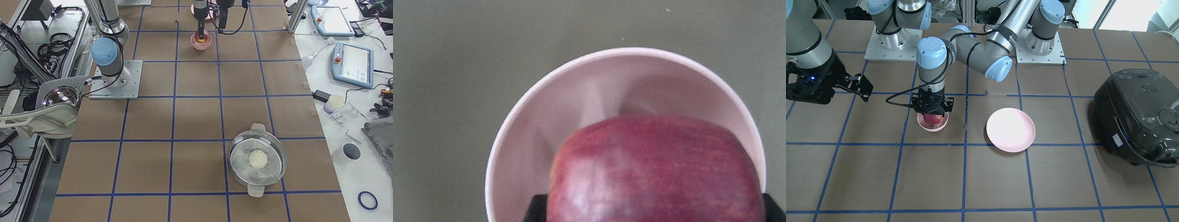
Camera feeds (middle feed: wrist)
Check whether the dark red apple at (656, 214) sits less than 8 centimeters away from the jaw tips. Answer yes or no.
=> yes
